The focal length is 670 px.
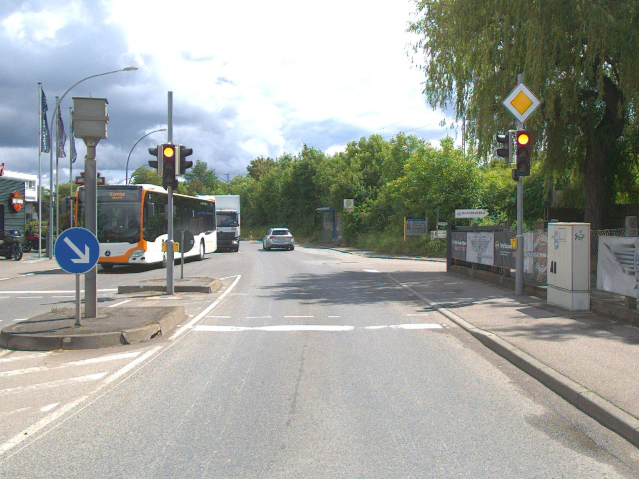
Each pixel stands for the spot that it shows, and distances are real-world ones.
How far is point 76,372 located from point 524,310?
282 inches

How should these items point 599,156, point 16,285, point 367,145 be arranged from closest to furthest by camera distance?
1. point 16,285
2. point 599,156
3. point 367,145

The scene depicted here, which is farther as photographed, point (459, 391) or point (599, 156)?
point (599, 156)

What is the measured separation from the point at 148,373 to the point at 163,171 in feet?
27.4

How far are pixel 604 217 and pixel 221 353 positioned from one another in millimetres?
19648

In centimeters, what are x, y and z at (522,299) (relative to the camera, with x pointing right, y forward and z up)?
(390, 1276, -109)

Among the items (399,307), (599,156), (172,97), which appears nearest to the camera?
(399,307)

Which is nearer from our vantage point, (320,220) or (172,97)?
(172,97)

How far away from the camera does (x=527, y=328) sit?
923 centimetres

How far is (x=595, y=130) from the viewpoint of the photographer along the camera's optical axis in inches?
897

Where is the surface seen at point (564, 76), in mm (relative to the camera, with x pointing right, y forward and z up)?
(6036, 16337, 3833)

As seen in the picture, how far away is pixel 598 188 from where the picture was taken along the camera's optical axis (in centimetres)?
2407

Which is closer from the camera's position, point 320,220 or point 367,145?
point 367,145

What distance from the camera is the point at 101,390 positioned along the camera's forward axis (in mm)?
6401

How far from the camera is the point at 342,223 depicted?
50.8m

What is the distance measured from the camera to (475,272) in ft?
60.3

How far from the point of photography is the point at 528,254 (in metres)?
13.8

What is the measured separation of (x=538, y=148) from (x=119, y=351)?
60.0ft

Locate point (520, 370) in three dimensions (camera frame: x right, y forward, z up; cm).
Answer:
(214, 709, -133)

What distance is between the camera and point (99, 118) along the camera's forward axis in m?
9.84

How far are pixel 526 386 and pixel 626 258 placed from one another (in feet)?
13.8

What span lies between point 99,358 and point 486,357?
4655 millimetres

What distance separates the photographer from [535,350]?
300 inches
